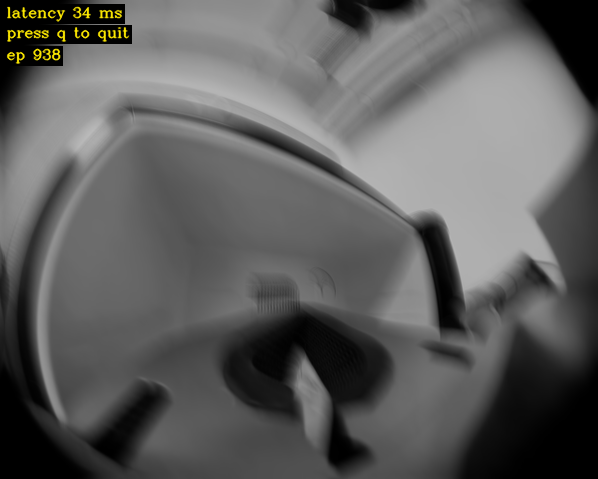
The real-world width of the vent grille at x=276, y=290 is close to 50 mm.
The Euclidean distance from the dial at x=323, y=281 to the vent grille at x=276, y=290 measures 119 mm.
